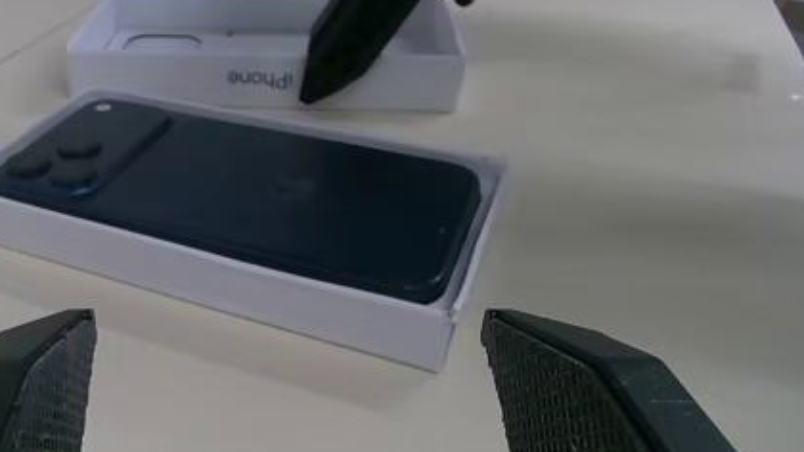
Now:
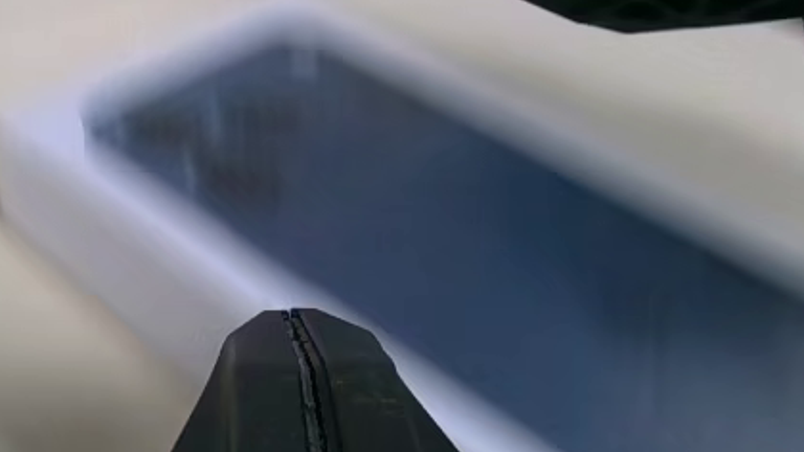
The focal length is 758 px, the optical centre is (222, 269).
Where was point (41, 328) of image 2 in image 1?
[20, 243]
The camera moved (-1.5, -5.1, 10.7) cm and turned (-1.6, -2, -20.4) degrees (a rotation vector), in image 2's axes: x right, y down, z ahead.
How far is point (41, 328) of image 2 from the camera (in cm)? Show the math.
Same point in image 1: (20, 243)
Lens distortion: small
Without the rotation = (20, 243) rotated by (1.6, 2, 20.4) degrees = (72, 159)
Parallax in y = 159 - 328 = -169 px
Pixels from centre = 159 - 269 = -110 px
Depth = (focal length * move down - pixels from centre * move ahead) / parallax = (758 * (-5.1) - (-110) * 10.7) / (-169) = (-3865.8 - (-1177)) / (-169) = -2688.8 / (-169) = 15.9 cm
